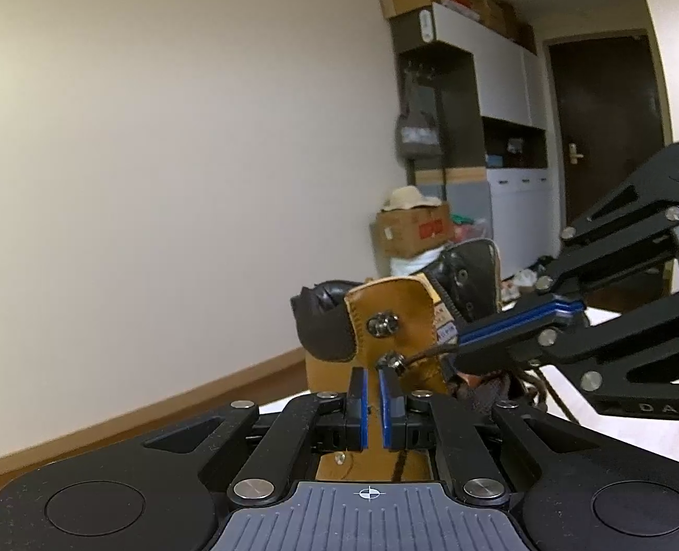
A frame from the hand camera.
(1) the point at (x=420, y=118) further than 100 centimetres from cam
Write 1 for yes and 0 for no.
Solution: 1
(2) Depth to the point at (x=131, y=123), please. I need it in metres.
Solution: 1.362 metres from the camera.
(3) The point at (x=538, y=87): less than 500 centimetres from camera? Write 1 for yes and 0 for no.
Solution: 1
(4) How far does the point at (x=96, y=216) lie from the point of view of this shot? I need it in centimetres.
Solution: 134.3 centimetres, roughly.
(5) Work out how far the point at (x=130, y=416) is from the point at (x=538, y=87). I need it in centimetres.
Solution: About 349.4 centimetres apart.
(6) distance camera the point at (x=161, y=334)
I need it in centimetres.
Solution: I'd estimate 158.7 centimetres.
